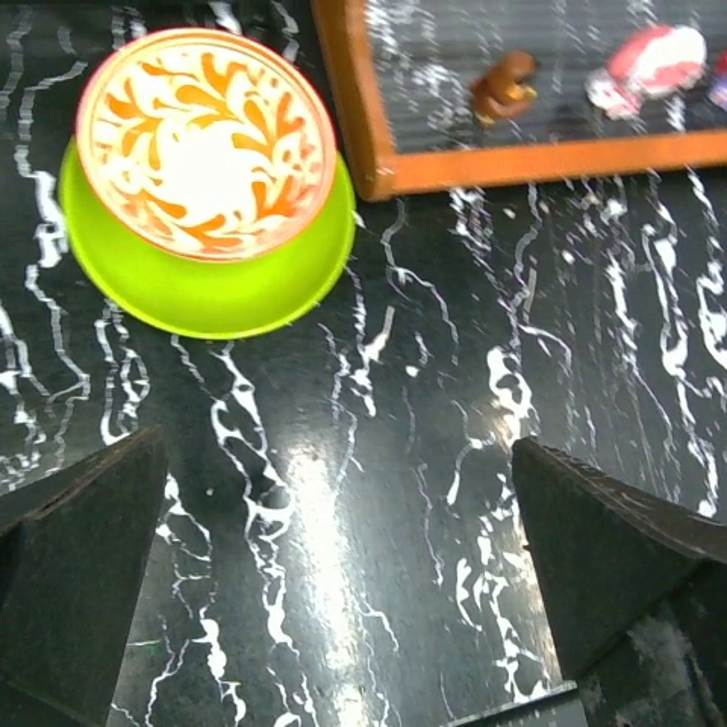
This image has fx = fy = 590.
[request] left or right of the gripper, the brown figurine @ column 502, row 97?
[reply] right
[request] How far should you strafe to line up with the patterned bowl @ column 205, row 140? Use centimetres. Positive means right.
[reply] -7.7
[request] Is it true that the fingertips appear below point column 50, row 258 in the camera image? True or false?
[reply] true
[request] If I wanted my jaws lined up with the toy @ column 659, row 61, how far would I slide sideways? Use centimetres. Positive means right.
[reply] 17.7
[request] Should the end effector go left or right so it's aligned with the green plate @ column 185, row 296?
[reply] left
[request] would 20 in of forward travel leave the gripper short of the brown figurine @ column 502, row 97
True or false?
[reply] false
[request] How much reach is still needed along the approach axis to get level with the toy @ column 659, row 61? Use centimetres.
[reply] 27.1
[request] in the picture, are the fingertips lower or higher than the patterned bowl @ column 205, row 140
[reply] lower
